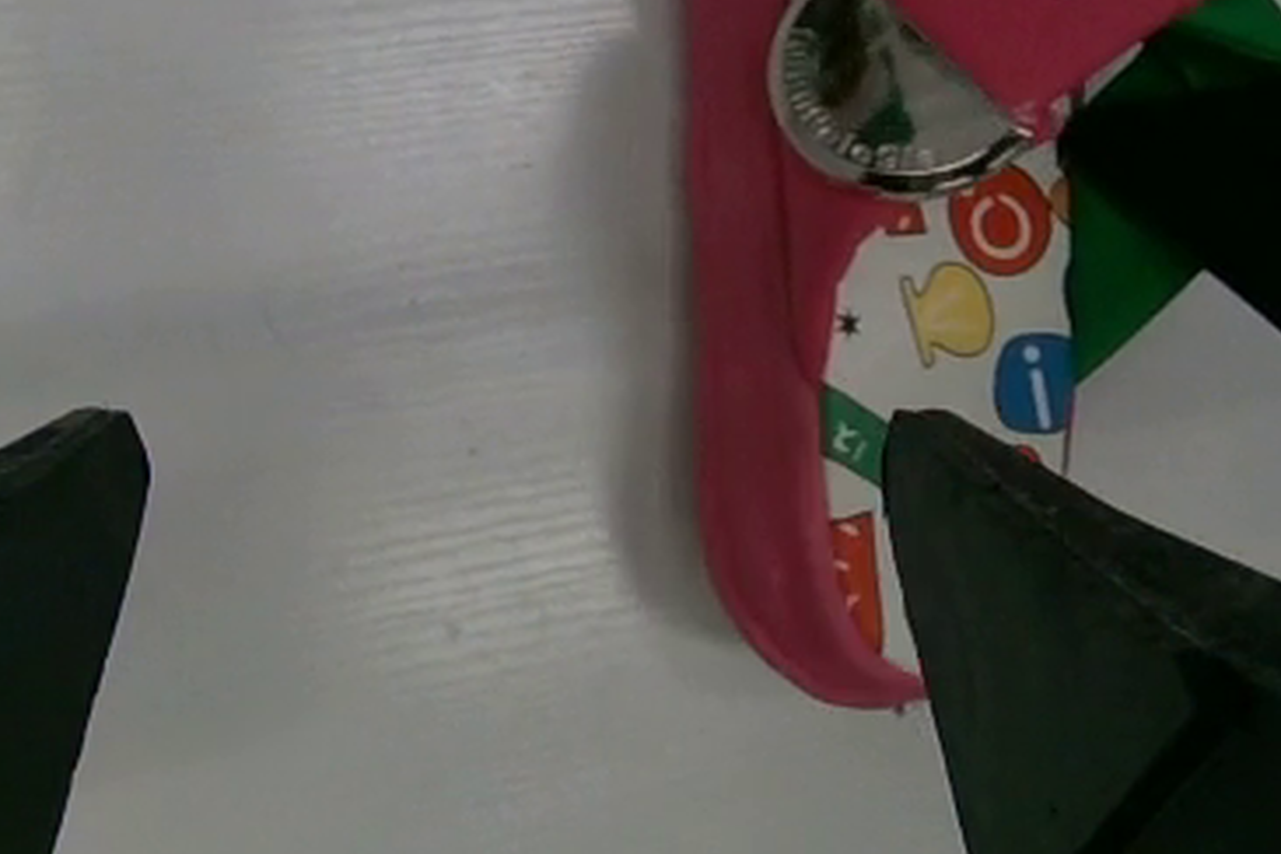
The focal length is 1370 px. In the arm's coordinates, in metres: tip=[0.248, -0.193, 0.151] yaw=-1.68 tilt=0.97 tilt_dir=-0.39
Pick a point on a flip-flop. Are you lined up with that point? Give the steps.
Flip-flop: pixel (943, 127)
Spot straight below the gripper: (279, 381)
Gap right in the picture ≈ 0.110 m
Gap up in the picture ≈ 0.048 m
Picture right, in the arm's axes = (cos(yaw), sin(yaw)) = (cos(-1.68), sin(-1.68)) = (-0.109, -0.994)
Picture up, in the arm's axes = (-sin(yaw), cos(yaw)) = (0.994, -0.109)
Move = gap right * picture right + gap up * picture up = 0.110 * (-0.109, -0.994) + 0.048 * (0.994, -0.109) = (0.036, -0.115) m
Goal = tip + move = (0.248, -0.193) + (0.036, -0.115) = (0.284, -0.308) m
Distance to move = sqrt(0.036^2 + (-0.115)^2) = 0.121 m
Lined up (within 0.02 m)? 0.121 >= 0.02, so no
